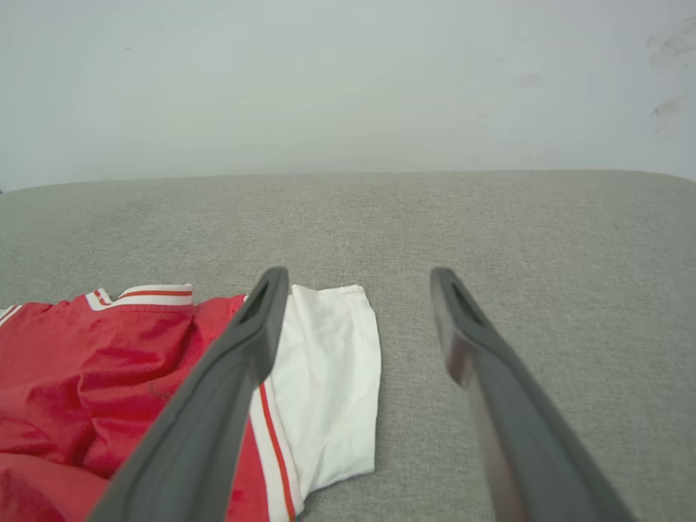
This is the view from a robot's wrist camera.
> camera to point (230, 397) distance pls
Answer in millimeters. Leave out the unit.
69
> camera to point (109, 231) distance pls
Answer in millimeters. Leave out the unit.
406
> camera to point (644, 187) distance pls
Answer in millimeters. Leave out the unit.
388
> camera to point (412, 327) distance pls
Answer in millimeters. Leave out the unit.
257
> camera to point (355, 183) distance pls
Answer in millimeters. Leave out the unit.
447
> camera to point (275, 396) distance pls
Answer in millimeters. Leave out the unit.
226
